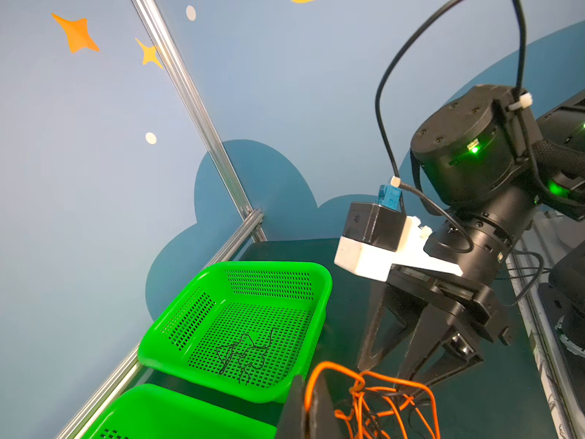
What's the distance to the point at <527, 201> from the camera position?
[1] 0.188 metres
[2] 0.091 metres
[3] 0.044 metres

1

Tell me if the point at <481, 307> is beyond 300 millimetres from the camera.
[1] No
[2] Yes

1

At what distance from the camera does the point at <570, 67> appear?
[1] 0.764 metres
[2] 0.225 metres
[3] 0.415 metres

3

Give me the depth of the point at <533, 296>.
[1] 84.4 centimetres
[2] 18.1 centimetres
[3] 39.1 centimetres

3

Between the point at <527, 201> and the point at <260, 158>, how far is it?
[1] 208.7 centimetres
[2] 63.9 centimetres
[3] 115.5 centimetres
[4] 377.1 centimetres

2

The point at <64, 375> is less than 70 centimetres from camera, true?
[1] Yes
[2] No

1

